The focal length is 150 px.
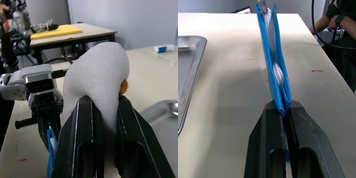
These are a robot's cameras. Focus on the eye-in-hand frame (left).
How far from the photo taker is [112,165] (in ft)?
0.231

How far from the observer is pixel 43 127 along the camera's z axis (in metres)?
0.217

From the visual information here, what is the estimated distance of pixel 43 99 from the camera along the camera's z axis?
244mm

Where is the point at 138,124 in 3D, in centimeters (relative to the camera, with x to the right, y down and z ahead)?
(2.2, 1.6, 6.4)

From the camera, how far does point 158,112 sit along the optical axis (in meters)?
0.328

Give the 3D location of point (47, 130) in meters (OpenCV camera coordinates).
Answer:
(-0.061, 0.061, 0.213)

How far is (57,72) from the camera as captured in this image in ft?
0.819

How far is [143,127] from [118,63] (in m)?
0.036

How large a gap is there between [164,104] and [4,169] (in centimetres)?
34.8

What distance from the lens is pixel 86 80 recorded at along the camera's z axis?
0.082 metres

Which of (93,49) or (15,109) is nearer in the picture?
(93,49)

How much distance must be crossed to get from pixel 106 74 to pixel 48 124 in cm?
18.2

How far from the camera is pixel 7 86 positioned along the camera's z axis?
29.8cm

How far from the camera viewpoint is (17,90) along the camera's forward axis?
0.998 feet

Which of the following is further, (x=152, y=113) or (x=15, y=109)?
(x=15, y=109)

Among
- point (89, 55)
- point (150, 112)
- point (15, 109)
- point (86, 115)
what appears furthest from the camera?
point (15, 109)

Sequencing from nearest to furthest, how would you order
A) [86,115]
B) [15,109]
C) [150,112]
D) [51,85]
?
[86,115], [51,85], [150,112], [15,109]

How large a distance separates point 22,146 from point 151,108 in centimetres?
28.8

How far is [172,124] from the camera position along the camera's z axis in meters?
0.310

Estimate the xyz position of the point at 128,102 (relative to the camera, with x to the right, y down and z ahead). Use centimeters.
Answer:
(2.0, 0.7, 7.5)

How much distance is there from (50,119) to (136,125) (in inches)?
7.75

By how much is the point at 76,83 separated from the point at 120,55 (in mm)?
32

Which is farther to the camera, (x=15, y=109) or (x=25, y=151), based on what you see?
(x=15, y=109)
